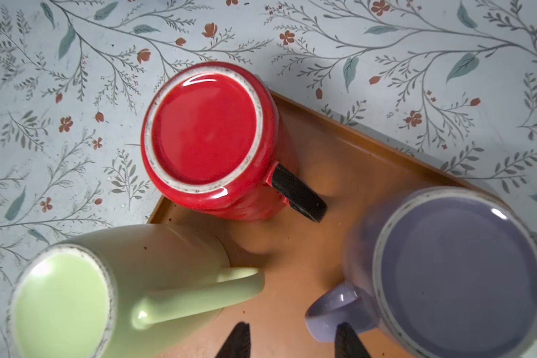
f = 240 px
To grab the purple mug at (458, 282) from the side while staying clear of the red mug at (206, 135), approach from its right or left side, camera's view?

right

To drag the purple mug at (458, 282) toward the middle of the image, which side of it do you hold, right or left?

left

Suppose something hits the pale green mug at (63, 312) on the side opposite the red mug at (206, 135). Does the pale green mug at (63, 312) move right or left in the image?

right

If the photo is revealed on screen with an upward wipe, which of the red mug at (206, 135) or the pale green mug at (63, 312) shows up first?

the pale green mug

